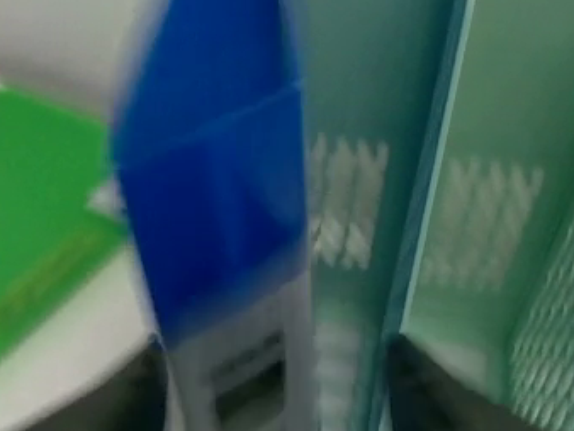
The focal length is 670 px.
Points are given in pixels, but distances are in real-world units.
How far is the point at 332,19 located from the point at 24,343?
0.922 feet

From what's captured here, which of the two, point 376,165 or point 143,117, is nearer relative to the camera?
point 143,117

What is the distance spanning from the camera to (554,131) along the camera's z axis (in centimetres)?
31.0

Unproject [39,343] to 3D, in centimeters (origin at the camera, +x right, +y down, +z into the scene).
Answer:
(-15.4, 8.0, 41.3)

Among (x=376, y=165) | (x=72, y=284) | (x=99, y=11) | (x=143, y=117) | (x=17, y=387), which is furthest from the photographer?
(x=99, y=11)

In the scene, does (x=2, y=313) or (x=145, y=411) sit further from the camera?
(x=2, y=313)

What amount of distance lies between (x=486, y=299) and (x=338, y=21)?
20.8 centimetres

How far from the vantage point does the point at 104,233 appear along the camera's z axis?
1.588 feet

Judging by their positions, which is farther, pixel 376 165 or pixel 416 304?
pixel 416 304

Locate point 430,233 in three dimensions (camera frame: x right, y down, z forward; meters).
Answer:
(0.081, 0.010, 0.379)

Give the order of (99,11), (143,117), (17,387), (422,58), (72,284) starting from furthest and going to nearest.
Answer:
1. (99,11)
2. (72,284)
3. (17,387)
4. (422,58)
5. (143,117)

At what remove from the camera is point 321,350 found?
40.6 cm

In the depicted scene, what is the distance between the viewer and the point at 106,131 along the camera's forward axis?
0.575 meters

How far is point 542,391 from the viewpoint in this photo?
1.142 feet

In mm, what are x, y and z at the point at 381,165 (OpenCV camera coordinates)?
(45, -24, 320)

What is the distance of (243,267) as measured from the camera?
106 millimetres

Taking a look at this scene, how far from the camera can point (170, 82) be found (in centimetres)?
8.6

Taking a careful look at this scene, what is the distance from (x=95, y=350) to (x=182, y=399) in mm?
319

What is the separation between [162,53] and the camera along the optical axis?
0.085 metres

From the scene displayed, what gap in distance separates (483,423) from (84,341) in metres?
0.361

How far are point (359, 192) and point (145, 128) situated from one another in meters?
0.254

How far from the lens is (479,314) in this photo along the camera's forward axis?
0.407m
